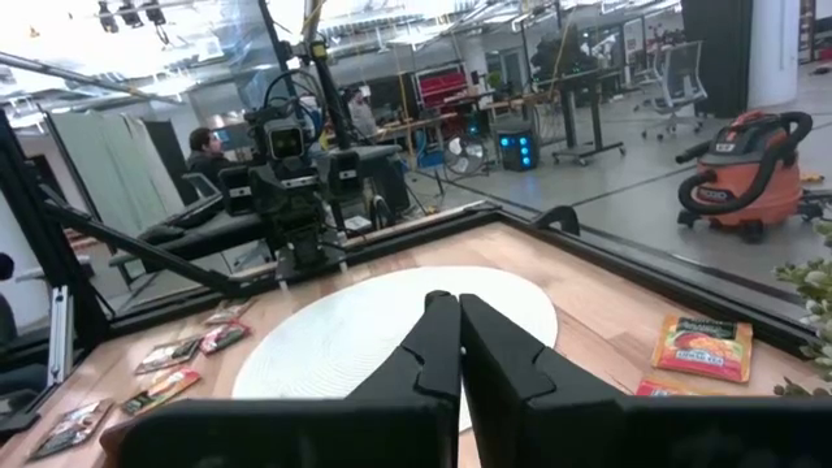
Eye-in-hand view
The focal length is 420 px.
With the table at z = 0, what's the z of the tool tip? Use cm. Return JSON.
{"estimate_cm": 20.2}

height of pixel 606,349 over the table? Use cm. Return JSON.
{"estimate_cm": 0.0}

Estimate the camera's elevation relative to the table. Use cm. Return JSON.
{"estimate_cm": 25.4}

